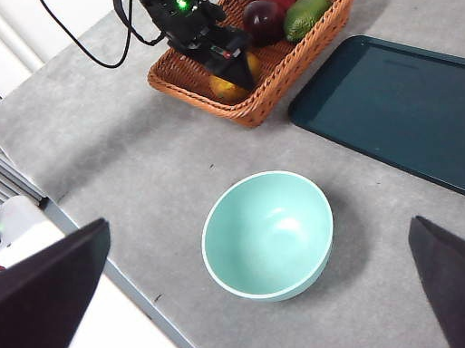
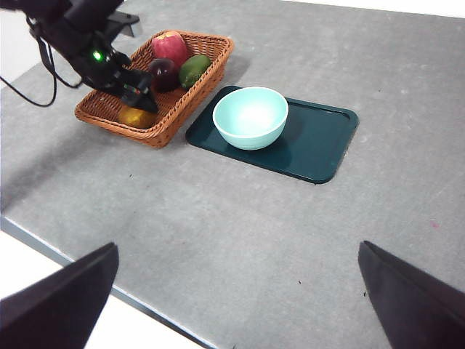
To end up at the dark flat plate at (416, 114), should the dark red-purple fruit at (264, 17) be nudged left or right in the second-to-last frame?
right
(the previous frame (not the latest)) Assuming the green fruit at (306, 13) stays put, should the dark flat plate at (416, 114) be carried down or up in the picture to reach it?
up
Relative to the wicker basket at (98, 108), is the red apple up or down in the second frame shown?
up
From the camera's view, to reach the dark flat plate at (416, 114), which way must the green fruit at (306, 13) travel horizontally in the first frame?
right
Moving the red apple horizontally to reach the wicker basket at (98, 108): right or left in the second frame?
left
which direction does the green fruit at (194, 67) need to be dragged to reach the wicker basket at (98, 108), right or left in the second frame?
left
